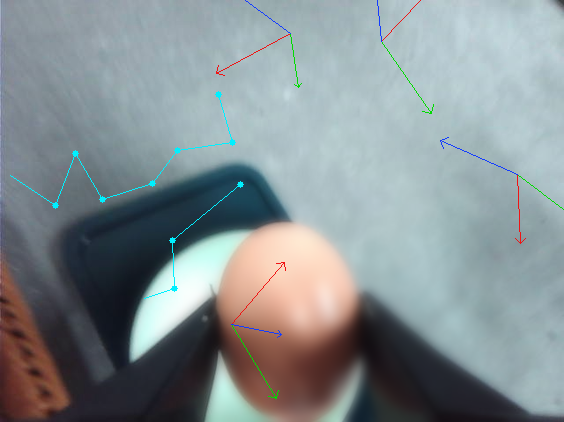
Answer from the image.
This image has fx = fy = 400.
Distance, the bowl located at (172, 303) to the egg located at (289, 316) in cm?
16.8 centimeters

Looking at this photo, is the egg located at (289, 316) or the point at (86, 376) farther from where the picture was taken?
The point at (86, 376)

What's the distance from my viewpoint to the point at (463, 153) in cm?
45.0 centimeters

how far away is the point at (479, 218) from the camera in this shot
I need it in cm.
41.7 centimeters

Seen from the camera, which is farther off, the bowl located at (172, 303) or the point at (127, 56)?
The point at (127, 56)

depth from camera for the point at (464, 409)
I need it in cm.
7.1 centimeters

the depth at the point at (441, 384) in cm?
7.8 centimeters

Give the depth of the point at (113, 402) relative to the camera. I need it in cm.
7.3 centimeters

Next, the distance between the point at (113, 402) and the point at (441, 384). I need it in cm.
6.2 centimeters

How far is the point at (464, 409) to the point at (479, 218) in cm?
38.4 centimeters

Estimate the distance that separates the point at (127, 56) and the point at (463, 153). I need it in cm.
36.0 centimeters

